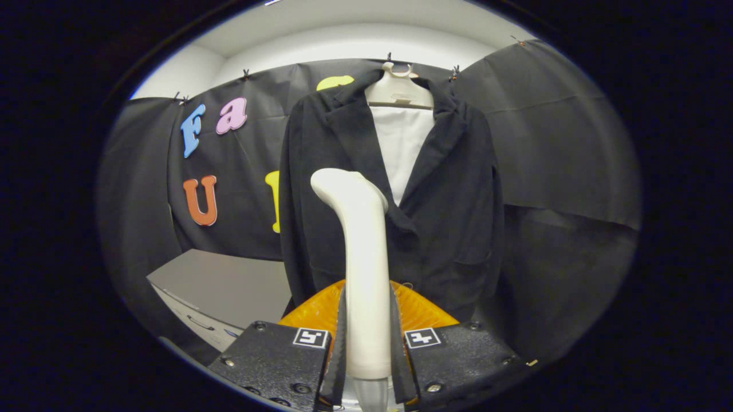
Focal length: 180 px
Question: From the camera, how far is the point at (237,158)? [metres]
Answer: 0.286

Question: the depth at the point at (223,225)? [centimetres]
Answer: 31.4

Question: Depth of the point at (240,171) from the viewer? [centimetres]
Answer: 29.3

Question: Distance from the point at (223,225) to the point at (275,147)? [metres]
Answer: 0.238

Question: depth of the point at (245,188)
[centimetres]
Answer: 30.3

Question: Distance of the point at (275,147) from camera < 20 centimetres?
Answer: no

